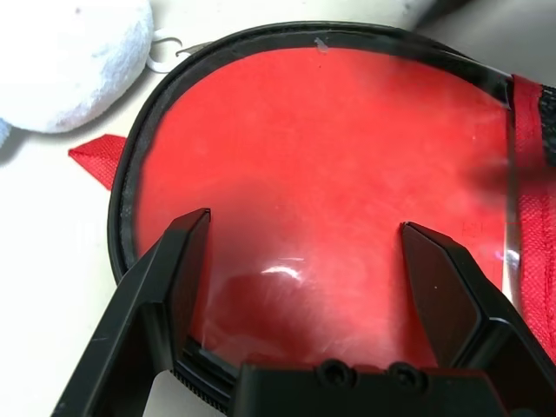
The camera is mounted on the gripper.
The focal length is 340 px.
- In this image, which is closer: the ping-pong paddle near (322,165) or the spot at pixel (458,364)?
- I'd say the spot at pixel (458,364).
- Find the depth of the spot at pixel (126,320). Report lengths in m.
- About 0.074 m from the camera.
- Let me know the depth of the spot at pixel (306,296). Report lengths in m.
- Depth: 0.127 m.
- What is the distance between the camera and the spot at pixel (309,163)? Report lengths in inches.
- Roughly 6.0 in from the viewpoint.
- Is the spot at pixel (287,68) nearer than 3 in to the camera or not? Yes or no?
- No.
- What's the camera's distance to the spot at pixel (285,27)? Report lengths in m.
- That's 0.181 m.
